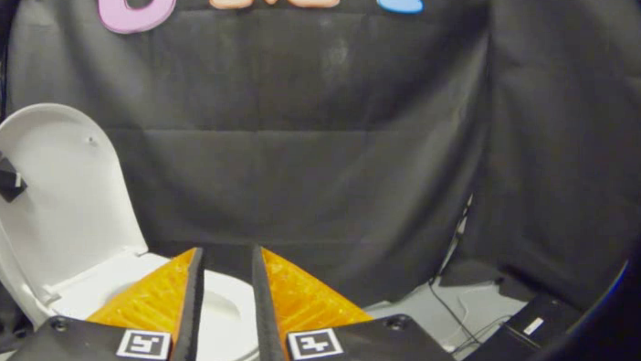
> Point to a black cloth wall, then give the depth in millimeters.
[284, 143], 792 millimeters
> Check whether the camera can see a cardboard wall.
Nope.
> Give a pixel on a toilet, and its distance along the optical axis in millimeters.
[83, 290], 412 millimeters
